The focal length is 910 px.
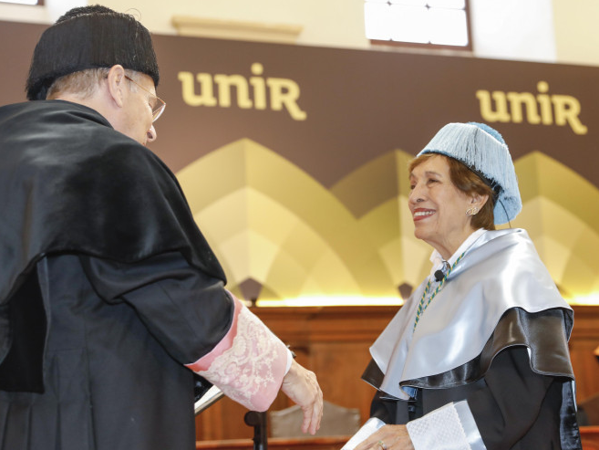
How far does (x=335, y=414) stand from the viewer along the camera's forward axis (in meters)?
6.76

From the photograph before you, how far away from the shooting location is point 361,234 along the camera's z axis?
8287mm

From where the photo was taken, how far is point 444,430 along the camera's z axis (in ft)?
7.41

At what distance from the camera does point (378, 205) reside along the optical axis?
8385 mm

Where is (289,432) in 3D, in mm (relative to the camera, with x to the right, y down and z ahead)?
(-73, 1501, 6566)

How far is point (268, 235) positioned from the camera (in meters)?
8.05

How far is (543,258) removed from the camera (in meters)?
8.53

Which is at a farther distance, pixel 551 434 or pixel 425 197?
pixel 425 197

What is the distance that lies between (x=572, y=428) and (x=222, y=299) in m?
1.20

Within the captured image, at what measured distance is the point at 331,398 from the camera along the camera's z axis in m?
7.94

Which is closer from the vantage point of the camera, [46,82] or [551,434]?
[46,82]

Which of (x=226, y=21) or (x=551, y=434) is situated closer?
(x=551, y=434)

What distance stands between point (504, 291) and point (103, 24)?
124 cm

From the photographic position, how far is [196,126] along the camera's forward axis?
8.14 m

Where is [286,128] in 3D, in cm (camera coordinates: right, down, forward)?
(-12, -88, 835)

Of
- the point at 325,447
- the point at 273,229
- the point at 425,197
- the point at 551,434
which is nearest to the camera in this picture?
the point at 551,434

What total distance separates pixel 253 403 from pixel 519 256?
108cm

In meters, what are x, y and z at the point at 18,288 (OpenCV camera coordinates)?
(-0.50, 0.11, 1.65)

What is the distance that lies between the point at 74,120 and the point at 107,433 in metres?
0.61

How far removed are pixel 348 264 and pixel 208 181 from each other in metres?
1.46

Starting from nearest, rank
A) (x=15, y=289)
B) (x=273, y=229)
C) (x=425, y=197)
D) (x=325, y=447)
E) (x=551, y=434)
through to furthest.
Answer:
(x=15, y=289) < (x=551, y=434) < (x=425, y=197) < (x=325, y=447) < (x=273, y=229)

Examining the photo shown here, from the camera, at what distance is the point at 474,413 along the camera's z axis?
88.8 inches

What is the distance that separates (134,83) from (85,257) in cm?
51
